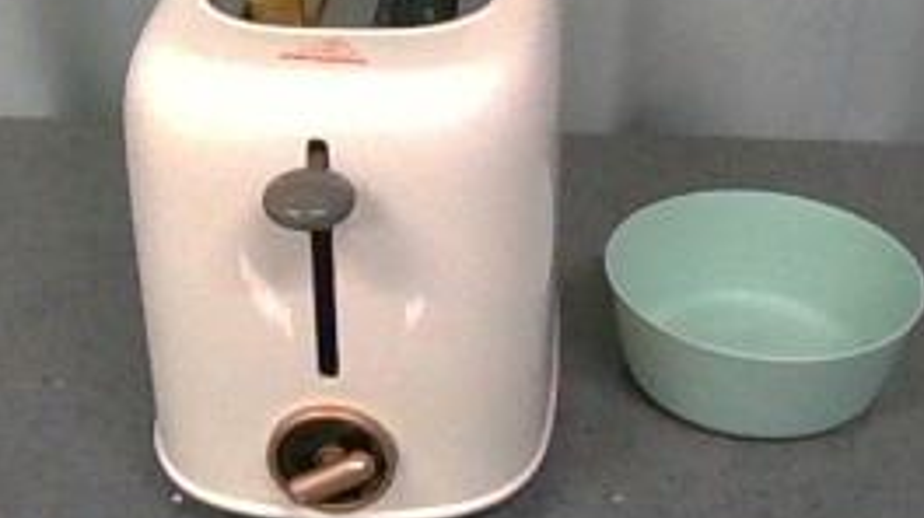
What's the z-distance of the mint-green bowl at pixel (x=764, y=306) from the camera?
579 millimetres.

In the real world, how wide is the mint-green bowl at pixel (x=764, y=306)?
113 millimetres.

